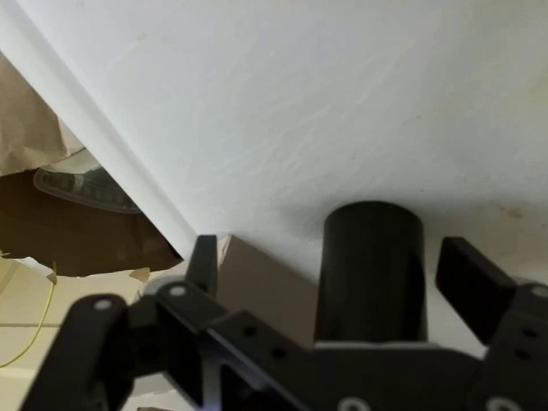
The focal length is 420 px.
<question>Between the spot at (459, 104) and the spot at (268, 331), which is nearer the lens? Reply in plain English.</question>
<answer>Comparing the spot at (268, 331) and the spot at (459, 104), the smaller distance from the camera belongs to the spot at (268, 331).</answer>
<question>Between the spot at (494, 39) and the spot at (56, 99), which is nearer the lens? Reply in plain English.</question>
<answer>Comparing the spot at (56, 99) and the spot at (494, 39), the smaller distance from the camera belongs to the spot at (494, 39).</answer>
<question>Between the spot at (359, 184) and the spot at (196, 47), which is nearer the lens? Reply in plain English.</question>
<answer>Comparing the spot at (196, 47) and the spot at (359, 184), the smaller distance from the camera belongs to the spot at (196, 47).</answer>
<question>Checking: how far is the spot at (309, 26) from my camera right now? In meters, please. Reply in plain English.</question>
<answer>From where the picture was taken, the spot at (309, 26) is about 0.118 metres away.</answer>
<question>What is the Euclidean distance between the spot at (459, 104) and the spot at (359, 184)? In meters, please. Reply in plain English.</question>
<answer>The 3D distance between the spot at (459, 104) and the spot at (359, 184) comes to 0.046 metres.</answer>
